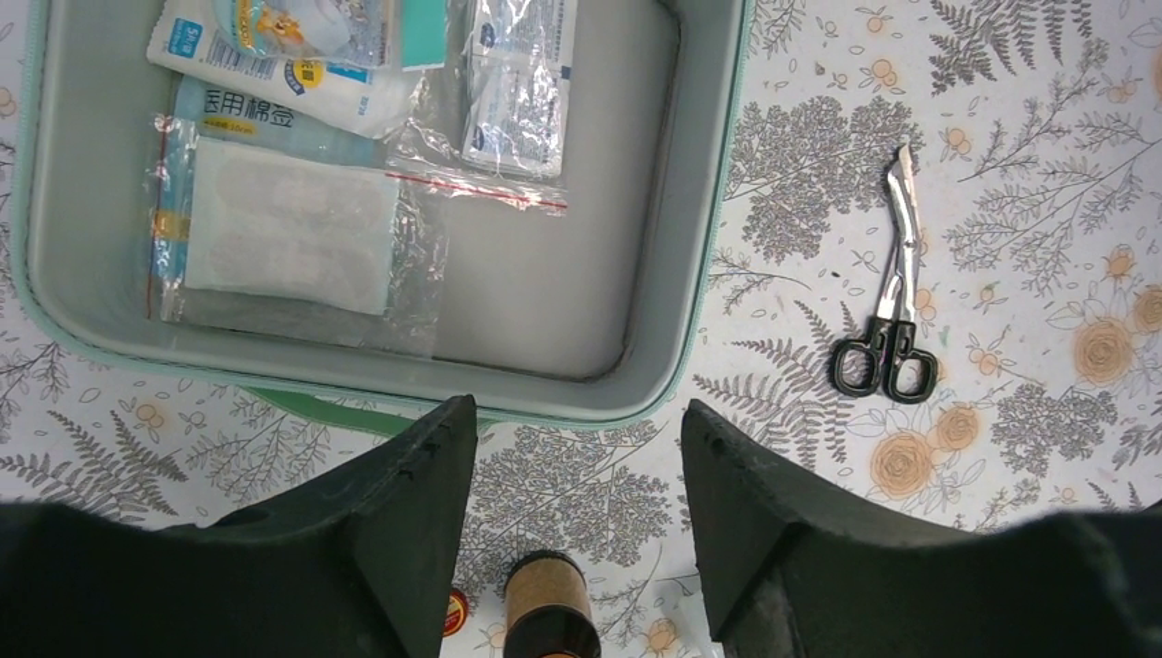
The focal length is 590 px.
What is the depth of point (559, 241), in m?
0.30
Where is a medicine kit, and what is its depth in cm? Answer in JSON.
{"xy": [377, 213], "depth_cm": 26.8}
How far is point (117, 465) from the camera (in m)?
0.30
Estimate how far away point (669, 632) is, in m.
0.34
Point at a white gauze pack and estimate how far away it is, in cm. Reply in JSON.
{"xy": [292, 236], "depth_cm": 26.6}
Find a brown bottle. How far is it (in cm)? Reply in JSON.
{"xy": [546, 596], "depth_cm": 27.9}
